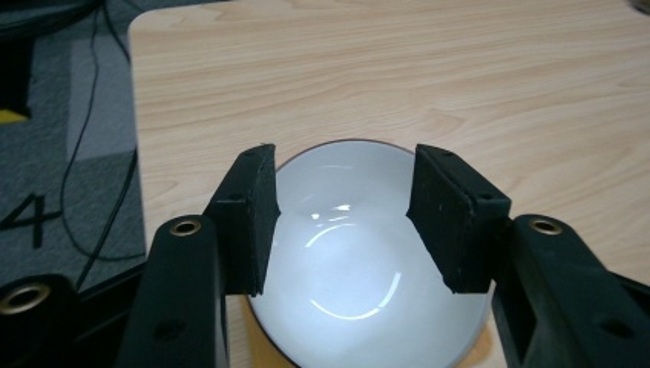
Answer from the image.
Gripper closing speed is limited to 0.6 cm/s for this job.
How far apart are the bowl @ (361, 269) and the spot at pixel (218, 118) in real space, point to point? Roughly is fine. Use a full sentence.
A string stretched from the bowl @ (361, 269) to the spot at pixel (218, 118) would measure 158mm.
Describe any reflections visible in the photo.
Bright curved highlights from overhead light show on the glossy inside of the bowl.
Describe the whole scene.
A glossy whitish bowl with a dark rim sits on a light wood-grain table, between the two black fingers of a gripper. To the left of the table, dark cables run across a grey floor that has a black mark shaped like a 4.
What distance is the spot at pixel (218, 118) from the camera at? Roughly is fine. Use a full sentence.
The image puts the spot at pixel (218, 118) at a depth of 260mm.
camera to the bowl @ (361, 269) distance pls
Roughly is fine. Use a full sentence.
The depth of the bowl @ (361, 269) is 210mm.
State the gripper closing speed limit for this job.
0.6 cm/s
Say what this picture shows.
A black two-fingered gripper is positioned over a pale, shiny bowl on a light wood-grain table.
